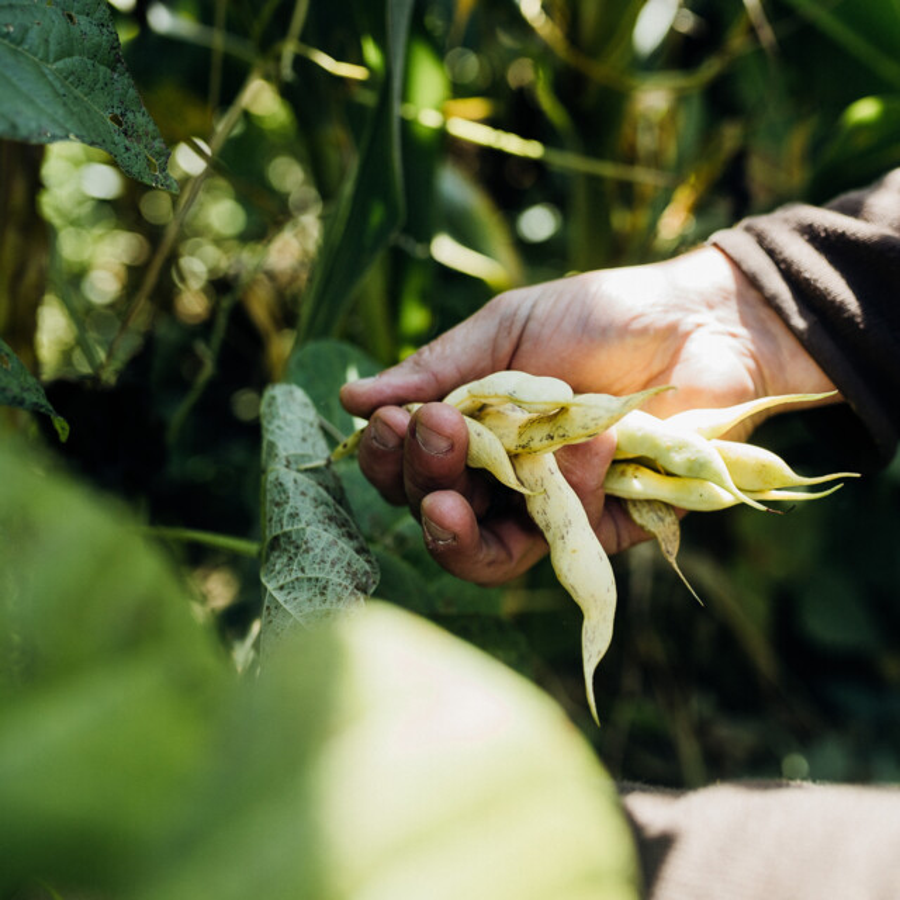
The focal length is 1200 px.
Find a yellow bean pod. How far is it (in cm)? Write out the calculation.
Pixel: (571, 554)
Edge pixels: (540, 456), (596, 720)
Span in the image = √((596 − 540)² + (720 − 456)²) = 270 px
Actual span ≈ 10.5 cm
Depth = focal length × actual span ÷ span in the image = 1200 × 10.5 ÷ 270 = 46.7 cm
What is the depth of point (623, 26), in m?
0.739
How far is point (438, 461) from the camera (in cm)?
49.2
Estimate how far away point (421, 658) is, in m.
0.308
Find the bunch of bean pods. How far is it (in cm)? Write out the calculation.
Pixel: (632, 477)
Edge pixels: (345, 443), (834, 490)
Span in the image = √((834 − 345)² + (490 − 443)²) = 491 px
Actual span ≈ 19.8 cm
Depth = focal length × actual span ÷ span in the image = 1200 × 19.8 ÷ 491 = 48.4 cm
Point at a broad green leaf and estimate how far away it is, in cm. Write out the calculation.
Pixel: (305, 522)
Edge pixels: (288, 384), (317, 620)
Span in the image = √((317 − 288)² + (620 − 384)²) = 238 px
Actual span ≈ 9.3 cm
Depth = focal length × actual span ÷ span in the image = 1200 × 9.3 ÷ 238 = 46.9 cm
